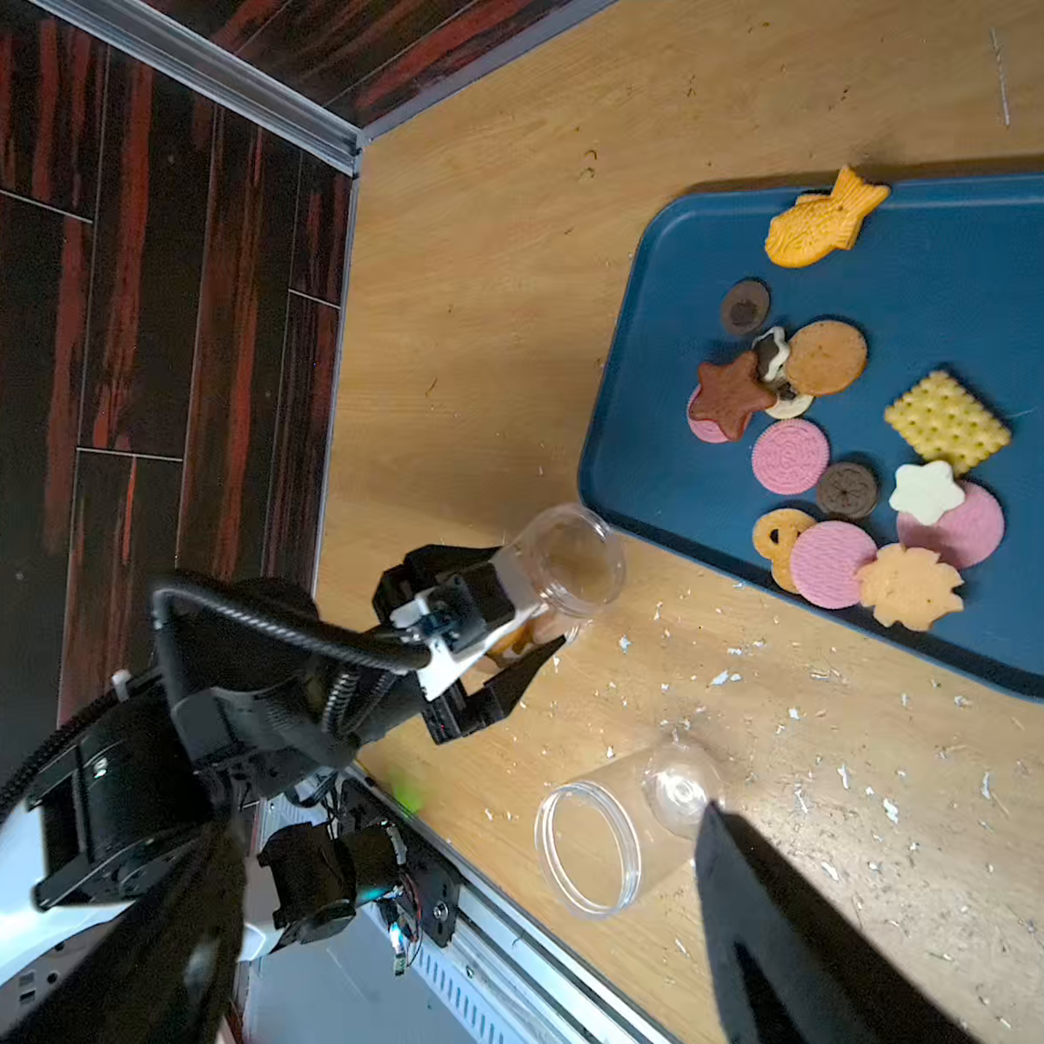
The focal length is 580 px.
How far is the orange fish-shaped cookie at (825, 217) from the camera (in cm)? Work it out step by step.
Physical size ≈ 3.6 cm
Opposite edges: (810, 194), (847, 249)
Size in the image = √((847 - 810)² + (249 - 194)²) = 66 px
Distance from the camera = focal length × physical size / size in the image = 580 × 3.6 / 66 = 31.6 cm
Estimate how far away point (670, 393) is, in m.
0.412
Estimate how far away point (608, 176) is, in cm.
46.1
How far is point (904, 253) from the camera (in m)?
0.316
